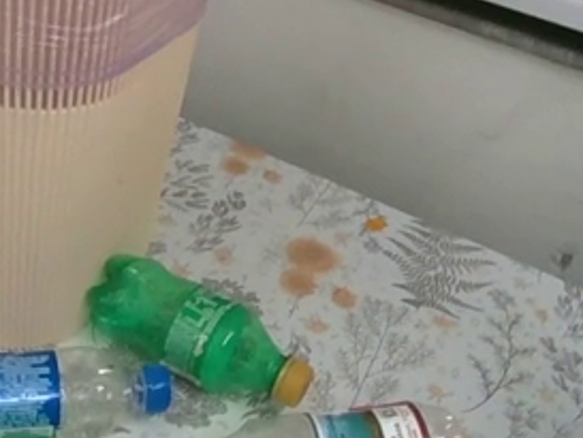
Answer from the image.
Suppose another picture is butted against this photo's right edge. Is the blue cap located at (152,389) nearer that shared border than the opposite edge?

No.

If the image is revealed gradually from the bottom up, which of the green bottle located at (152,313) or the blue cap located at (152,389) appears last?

The green bottle.

